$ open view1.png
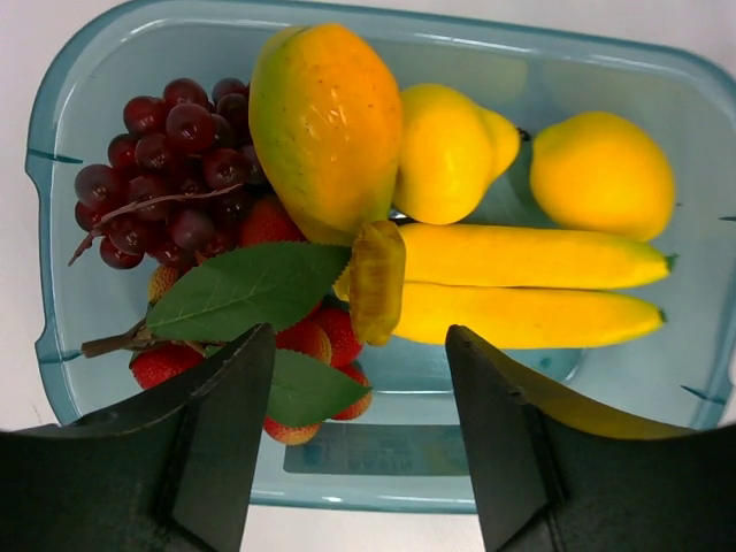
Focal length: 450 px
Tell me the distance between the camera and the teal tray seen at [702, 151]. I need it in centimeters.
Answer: About 24.1cm.
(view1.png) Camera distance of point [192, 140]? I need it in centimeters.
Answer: About 19.5cm.
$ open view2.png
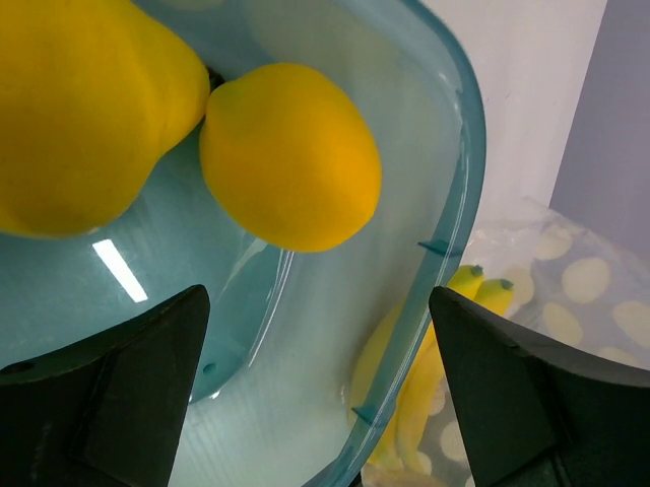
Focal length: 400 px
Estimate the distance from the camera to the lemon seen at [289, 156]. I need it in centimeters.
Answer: About 13.6cm.
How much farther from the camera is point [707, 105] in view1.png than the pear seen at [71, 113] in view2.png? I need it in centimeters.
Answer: 14.2cm.
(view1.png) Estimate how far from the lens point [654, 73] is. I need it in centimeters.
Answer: About 21.8cm.
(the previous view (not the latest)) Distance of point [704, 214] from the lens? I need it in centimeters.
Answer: About 24.9cm.
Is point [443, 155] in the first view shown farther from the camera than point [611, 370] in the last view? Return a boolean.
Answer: True
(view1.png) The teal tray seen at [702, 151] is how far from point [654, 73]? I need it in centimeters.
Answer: About 5.6cm.
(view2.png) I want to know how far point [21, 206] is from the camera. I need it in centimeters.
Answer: About 9.0cm.
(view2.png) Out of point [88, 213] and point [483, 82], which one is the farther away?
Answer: Point [483, 82].
